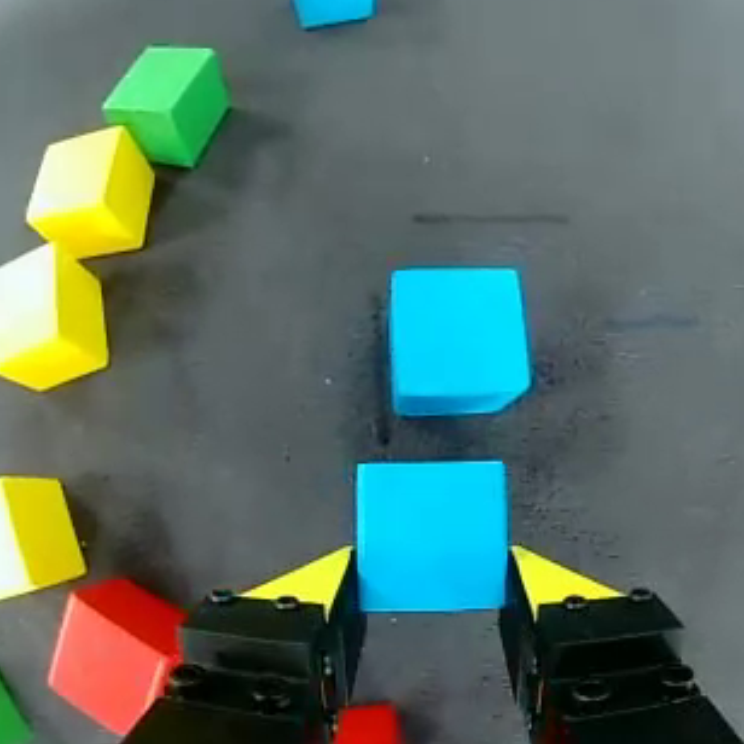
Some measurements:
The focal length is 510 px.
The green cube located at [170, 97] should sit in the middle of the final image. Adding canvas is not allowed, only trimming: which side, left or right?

right

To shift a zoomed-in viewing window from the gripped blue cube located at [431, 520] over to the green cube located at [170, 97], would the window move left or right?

left

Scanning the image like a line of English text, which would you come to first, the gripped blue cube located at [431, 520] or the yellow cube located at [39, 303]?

the yellow cube

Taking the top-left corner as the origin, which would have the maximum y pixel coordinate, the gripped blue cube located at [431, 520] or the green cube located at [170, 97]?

the gripped blue cube

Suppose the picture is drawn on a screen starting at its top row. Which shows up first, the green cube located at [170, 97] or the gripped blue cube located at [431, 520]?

the green cube

